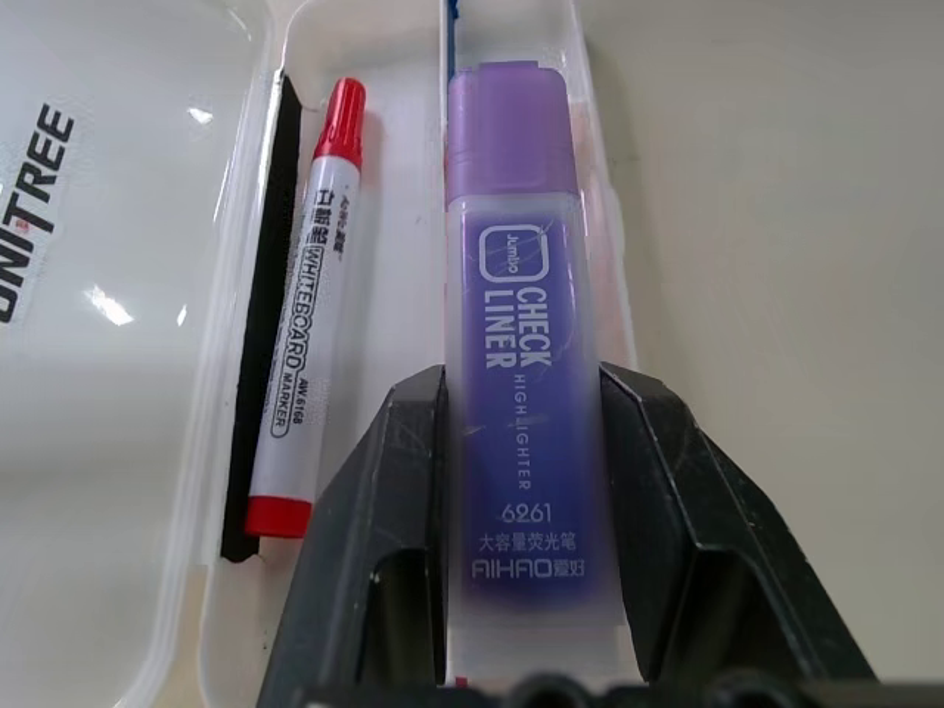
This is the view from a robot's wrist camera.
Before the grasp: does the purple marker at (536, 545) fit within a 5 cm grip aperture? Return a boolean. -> True
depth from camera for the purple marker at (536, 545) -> 78 mm
